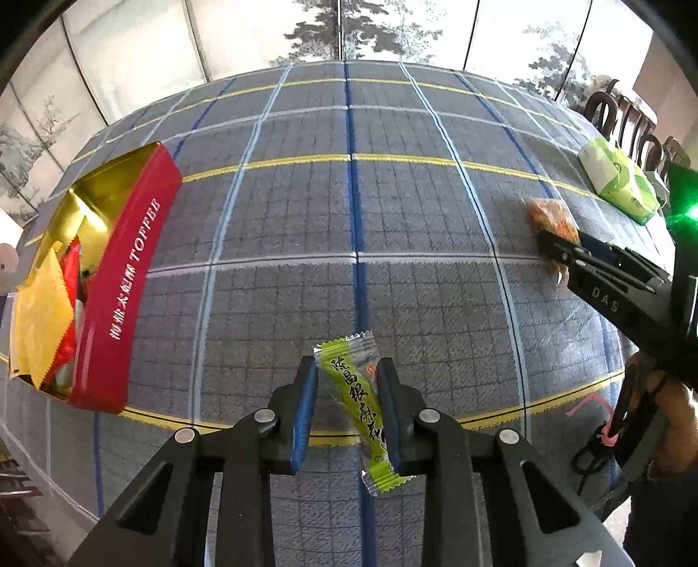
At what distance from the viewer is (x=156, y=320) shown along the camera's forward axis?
158mm

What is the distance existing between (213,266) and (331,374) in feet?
0.401

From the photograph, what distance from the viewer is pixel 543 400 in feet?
0.438

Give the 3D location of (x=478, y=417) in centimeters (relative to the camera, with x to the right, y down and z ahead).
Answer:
(7.7, 7.1, 13.3)

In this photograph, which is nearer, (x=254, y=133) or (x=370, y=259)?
(x=370, y=259)

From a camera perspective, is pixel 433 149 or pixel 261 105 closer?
pixel 433 149

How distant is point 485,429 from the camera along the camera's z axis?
0.129 m

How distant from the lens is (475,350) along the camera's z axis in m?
0.150

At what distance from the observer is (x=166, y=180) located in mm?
190

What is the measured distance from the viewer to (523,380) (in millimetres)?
140

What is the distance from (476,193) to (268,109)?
0.266 m

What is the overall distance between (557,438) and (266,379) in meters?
0.196

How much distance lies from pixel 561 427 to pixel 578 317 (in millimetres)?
88

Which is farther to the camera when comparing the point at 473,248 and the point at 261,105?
the point at 261,105

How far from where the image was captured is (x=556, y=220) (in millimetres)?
170

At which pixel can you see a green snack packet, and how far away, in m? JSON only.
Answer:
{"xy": [356, 401], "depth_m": 0.107}

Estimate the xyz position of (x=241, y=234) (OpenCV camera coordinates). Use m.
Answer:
(-0.078, -0.046, 0.185)

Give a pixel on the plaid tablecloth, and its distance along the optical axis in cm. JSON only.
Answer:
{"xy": [393, 218], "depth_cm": 19.0}

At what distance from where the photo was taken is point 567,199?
0.693 feet
